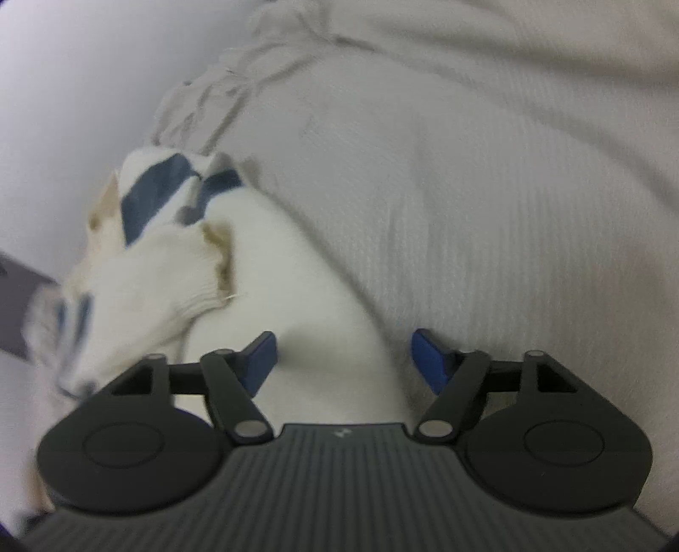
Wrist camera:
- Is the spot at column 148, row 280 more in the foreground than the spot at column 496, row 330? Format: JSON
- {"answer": false}
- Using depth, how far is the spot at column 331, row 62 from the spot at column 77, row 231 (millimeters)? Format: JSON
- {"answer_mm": 1422}
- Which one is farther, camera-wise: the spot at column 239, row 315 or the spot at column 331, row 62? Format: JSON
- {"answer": "spot at column 331, row 62"}
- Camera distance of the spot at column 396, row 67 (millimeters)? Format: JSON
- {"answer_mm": 259}
